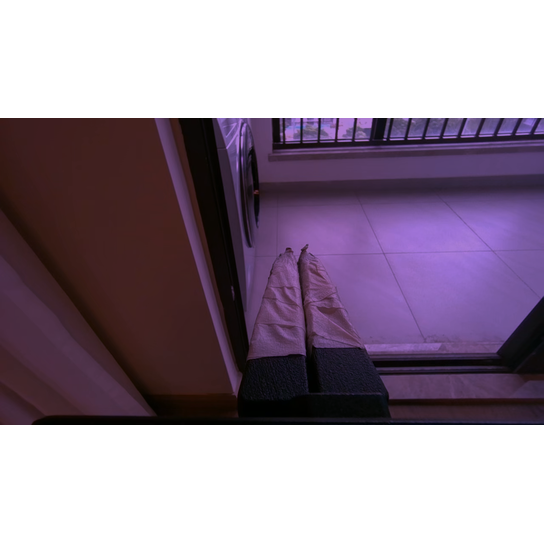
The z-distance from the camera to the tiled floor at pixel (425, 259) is 60.2 inches.
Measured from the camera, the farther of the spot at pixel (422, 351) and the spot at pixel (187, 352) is the spot at pixel (422, 351).
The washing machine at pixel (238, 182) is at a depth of 35.1 inches.
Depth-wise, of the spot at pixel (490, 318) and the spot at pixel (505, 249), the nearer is the spot at pixel (490, 318).
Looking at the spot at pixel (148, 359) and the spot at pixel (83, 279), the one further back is the spot at pixel (148, 359).
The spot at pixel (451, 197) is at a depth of 76.0 inches.
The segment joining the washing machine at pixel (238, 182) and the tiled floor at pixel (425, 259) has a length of 46.0 inches.
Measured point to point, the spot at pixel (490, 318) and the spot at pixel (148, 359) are 55.6 inches apart.
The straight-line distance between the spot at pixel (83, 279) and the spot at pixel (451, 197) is 86.7 inches.
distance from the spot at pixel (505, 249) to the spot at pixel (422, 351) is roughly 37.6 inches
